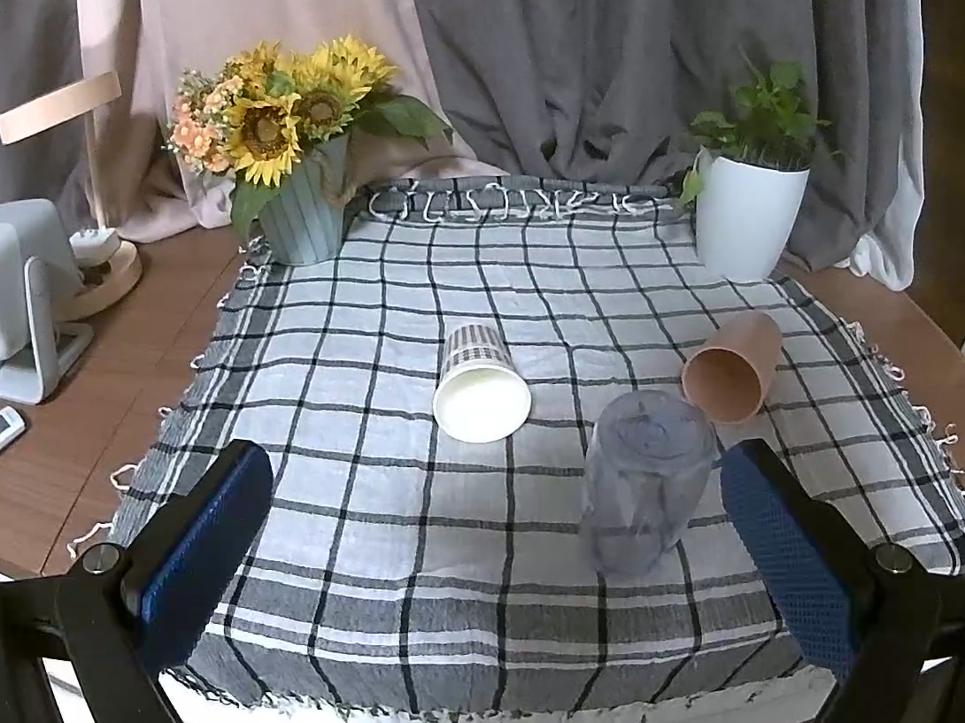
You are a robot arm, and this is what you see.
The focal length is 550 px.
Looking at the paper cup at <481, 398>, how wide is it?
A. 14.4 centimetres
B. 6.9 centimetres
B. 6.9 centimetres
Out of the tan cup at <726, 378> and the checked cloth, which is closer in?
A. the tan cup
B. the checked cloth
B. the checked cloth
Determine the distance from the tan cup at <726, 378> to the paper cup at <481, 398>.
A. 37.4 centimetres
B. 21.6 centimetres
B. 21.6 centimetres
